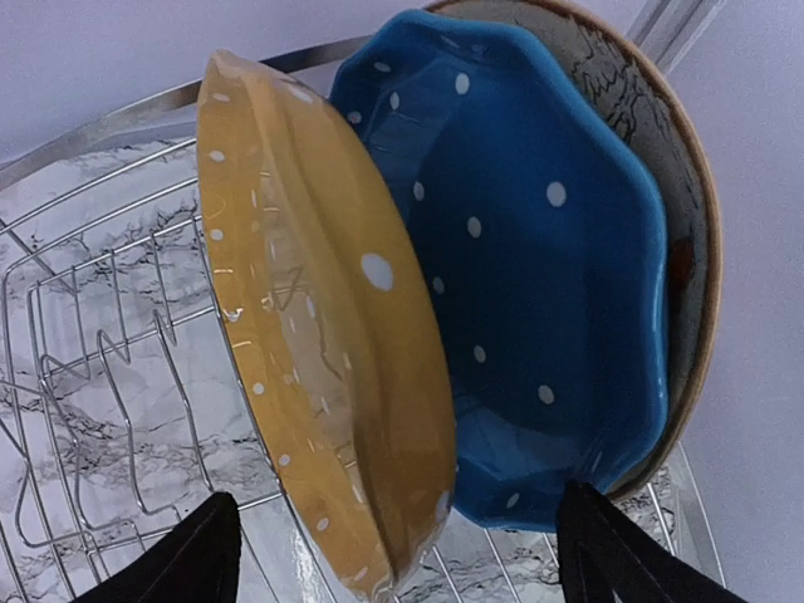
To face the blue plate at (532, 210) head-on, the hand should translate 39 millimetres right and 58 millimetres up.
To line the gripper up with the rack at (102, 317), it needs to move 193 millimetres left.
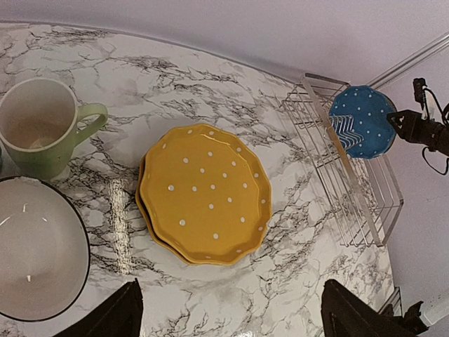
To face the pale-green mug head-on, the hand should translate 208 millimetres left and 62 millimetres up.
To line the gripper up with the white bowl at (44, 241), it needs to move 207 millimetres left.
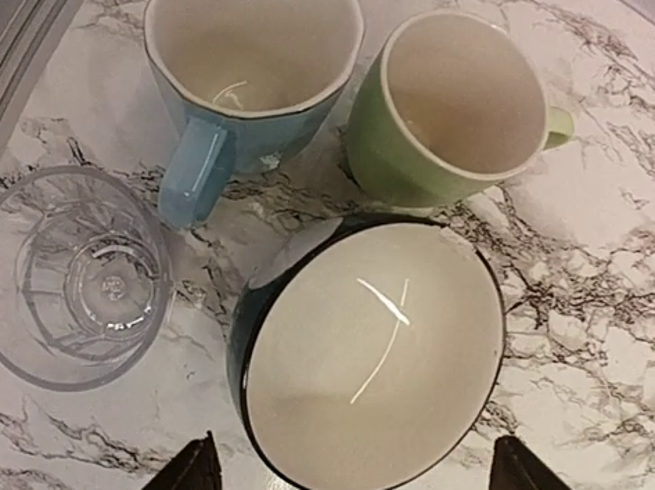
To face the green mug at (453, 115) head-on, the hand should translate 57 millimetres right and 35 millimetres up.
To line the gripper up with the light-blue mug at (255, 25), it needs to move 46 millimetres left.
